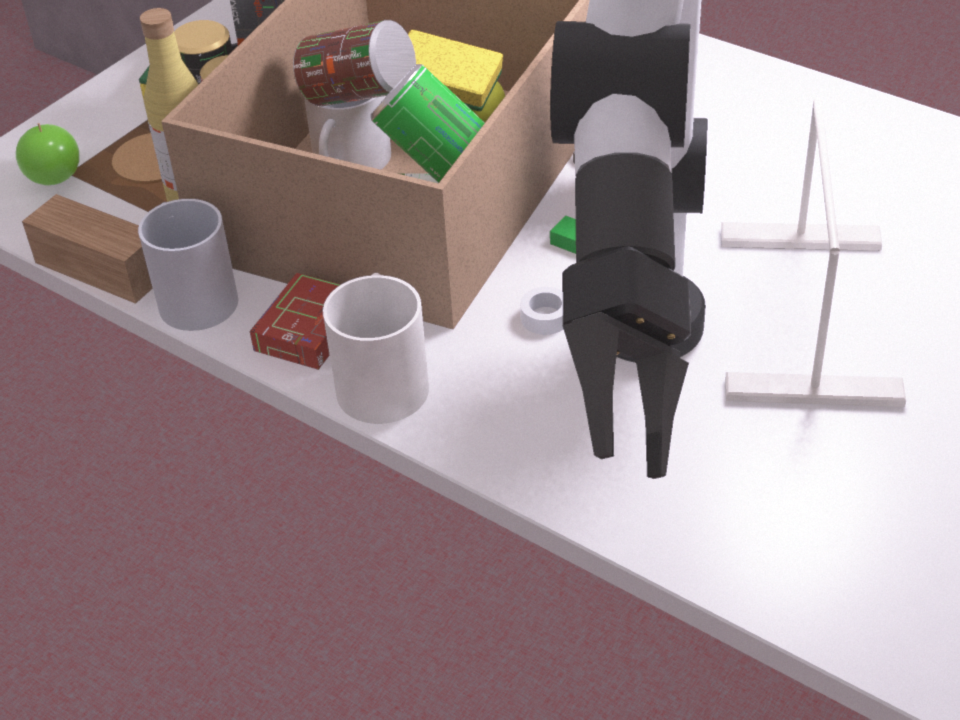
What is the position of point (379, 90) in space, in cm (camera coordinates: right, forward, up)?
(-10.1, 152.7, 27.2)

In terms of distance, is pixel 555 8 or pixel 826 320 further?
pixel 555 8

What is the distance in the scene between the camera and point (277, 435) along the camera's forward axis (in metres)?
2.436

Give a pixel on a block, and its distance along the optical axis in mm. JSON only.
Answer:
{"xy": [89, 247], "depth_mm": 1503}

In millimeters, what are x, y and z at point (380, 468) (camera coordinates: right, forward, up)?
(-156, 2373, -170)

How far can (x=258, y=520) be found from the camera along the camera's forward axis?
2307 mm

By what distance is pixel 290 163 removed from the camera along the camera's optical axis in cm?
141.7

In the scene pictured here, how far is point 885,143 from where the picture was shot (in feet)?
5.444

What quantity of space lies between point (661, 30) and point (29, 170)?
87.9cm

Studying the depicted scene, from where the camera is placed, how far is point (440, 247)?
4.610 ft

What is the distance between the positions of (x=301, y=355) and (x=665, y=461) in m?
0.561

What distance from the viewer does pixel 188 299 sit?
4.794 feet

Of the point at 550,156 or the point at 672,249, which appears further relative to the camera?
the point at 550,156

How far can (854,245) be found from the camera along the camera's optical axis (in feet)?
5.001

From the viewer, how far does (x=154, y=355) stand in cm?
258.8

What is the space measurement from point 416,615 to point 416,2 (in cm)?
88.5

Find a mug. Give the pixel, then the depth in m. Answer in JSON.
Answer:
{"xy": [190, 272], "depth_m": 1.439}

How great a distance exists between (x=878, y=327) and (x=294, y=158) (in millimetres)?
576

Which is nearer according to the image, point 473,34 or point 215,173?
point 215,173
